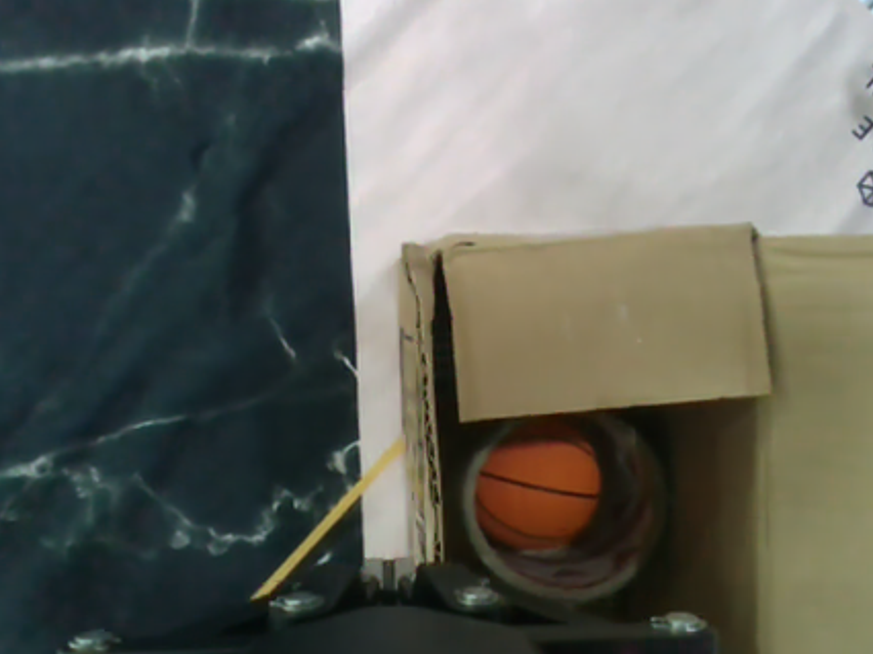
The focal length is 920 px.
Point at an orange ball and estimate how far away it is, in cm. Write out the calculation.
Location: (537, 482)
Opposite edges: (527, 551), (549, 426)
Apparent size = √((549 − 527)² + (551 − 426)²) = 127 px
Real size ≈ 5.5 cm
Distance = focal length × real size / apparent size = 920 × 5.5 / 127 = 39.8 cm
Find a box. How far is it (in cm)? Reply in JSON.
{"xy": [765, 341], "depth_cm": 30.7}
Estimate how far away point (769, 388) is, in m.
0.307
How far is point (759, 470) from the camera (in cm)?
31.0
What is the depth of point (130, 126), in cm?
43.1
